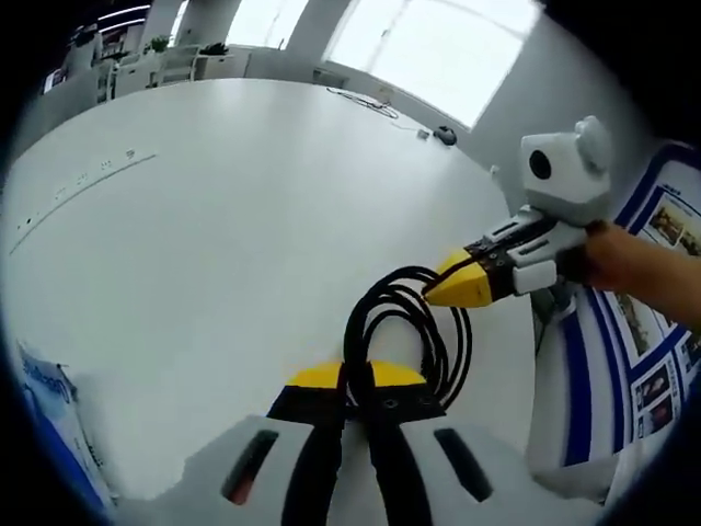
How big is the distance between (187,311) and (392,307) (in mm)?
156

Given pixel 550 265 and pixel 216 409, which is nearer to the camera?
pixel 216 409

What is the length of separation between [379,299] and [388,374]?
0.273ft

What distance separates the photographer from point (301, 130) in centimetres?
38.7

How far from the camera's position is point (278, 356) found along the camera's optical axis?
0.129m

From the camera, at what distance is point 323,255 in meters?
0.201

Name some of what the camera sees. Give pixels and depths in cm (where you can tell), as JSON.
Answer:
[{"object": "packet", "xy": [50, 411]}, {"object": "thin cord", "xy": [367, 103]}, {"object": "long thin strip", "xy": [104, 179]}, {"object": "coiled black cable", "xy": [399, 329]}, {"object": "white table", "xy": [219, 220], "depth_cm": 17.6}]

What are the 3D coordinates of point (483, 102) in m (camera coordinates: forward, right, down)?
(1.386, 1.067, -1.335)

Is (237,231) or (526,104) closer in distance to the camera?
(237,231)

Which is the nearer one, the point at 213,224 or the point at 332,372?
the point at 332,372

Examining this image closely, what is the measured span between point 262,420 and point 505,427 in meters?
0.230

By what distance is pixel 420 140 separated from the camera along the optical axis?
81.3 cm

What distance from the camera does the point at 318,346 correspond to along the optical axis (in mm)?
145

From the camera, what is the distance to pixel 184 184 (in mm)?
182

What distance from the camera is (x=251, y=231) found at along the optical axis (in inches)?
7.25

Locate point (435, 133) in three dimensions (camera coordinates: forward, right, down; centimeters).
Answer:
(116.7, 46.6, -75.9)

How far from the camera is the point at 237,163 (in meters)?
0.239

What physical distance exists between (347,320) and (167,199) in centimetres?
20.5
